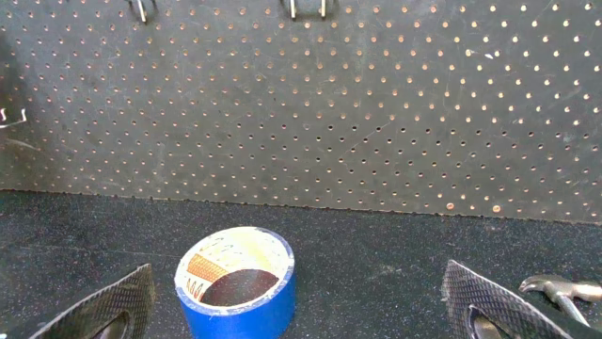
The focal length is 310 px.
**If the gripper moves right in the camera's view, relative to the hammer seen at (561,290) is it heading away from it or toward it?
A: toward it
B: away from it**
A

**If I drag the tape roll seen at (235,273) straight toward the hammer seen at (561,290), which way does it move in the image, left or right?
A: left
B: right**
B

